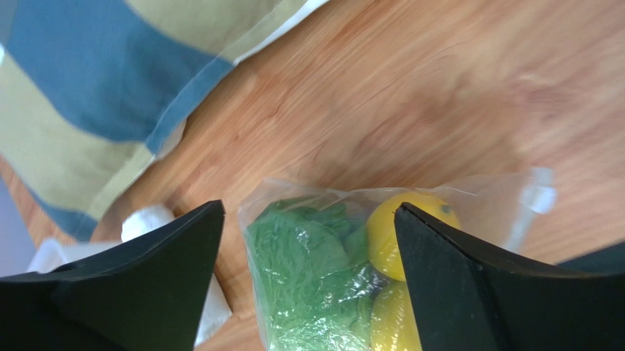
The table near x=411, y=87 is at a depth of 0.27 metres.
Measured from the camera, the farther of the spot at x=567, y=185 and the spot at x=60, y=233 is the spot at x=60, y=233.
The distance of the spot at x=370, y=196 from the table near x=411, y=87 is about 0.10 metres.
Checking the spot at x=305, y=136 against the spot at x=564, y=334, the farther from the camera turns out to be the spot at x=305, y=136.
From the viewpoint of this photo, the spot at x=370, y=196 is 0.30 metres away.
